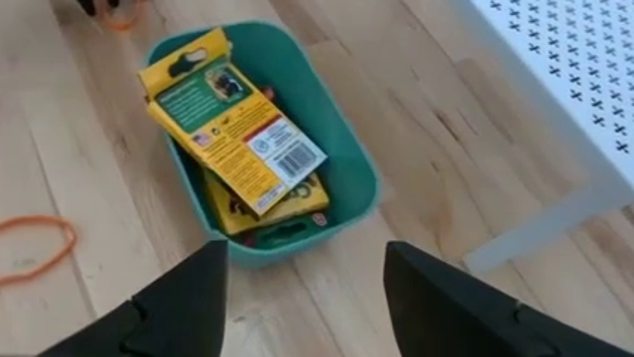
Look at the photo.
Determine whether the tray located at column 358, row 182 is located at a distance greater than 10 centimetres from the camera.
yes
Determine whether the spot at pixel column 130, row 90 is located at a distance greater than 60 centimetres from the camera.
no
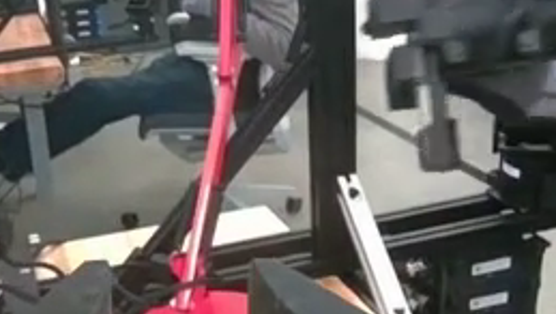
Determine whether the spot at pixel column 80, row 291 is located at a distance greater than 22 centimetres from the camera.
no
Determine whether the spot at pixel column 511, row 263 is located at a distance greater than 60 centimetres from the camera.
yes
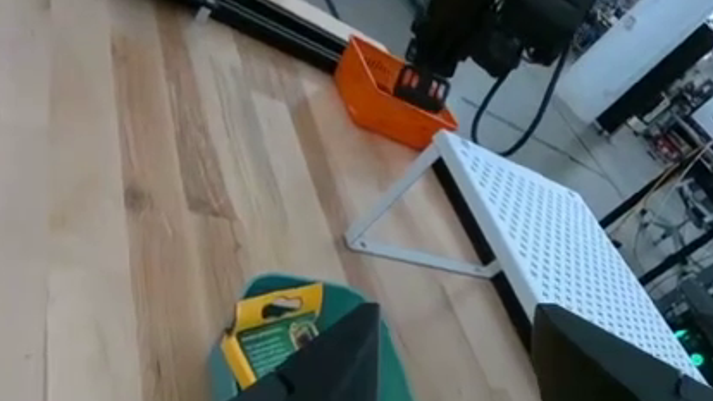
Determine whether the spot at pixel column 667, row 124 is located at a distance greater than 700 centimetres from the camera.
no
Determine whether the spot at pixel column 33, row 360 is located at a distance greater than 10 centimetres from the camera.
yes
